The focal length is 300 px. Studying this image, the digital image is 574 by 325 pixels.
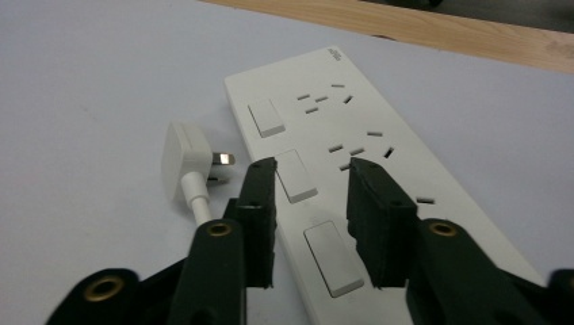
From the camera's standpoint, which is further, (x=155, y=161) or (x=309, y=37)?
(x=309, y=37)

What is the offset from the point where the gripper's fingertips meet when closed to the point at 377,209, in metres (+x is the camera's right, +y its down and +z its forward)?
(0.014, 0.005, -0.039)

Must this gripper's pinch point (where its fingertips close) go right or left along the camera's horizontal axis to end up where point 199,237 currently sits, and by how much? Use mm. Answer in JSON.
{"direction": "left", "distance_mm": 29}

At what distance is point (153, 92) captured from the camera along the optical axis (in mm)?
234

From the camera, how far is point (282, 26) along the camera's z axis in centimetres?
27.7

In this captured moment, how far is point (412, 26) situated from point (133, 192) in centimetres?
29.5

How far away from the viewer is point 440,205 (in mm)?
130

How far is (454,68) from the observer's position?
0.724ft

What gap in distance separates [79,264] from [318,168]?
0.135m

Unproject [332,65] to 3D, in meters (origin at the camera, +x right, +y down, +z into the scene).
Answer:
(0.030, -0.064, 0.194)

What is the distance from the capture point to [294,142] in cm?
15.8

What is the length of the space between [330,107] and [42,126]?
216mm

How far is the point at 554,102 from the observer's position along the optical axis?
19.2 centimetres

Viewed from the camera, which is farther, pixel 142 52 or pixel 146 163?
pixel 142 52

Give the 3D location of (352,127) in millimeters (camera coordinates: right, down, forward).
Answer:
(36, -19, 160)

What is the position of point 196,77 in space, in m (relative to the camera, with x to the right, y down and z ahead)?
(-0.073, -0.069, 0.241)

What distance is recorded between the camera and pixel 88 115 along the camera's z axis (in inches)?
8.81

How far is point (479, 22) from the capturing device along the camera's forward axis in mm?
291

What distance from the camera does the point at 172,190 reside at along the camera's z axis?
15.4cm

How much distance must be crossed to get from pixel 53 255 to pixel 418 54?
27.9 cm

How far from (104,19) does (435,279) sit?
0.387 metres

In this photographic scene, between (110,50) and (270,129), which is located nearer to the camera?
(270,129)

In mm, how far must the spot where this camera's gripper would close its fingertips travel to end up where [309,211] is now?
26

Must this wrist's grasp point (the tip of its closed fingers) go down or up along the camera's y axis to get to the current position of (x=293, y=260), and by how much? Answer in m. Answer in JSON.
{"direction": "down", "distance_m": 0.034}

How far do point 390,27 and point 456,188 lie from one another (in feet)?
0.735

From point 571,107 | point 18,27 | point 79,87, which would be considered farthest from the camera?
point 18,27

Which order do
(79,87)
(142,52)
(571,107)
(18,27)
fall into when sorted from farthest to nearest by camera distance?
(18,27) → (142,52) → (79,87) → (571,107)
